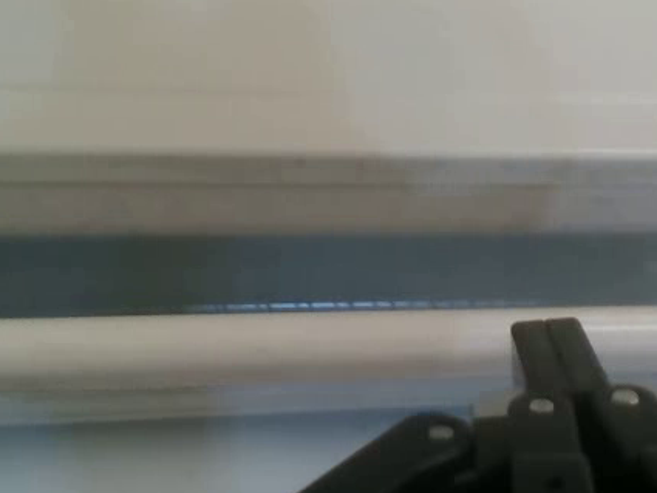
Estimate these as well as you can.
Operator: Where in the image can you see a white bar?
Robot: (194, 350)
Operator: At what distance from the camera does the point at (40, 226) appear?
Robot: 28.3 cm, roughly.
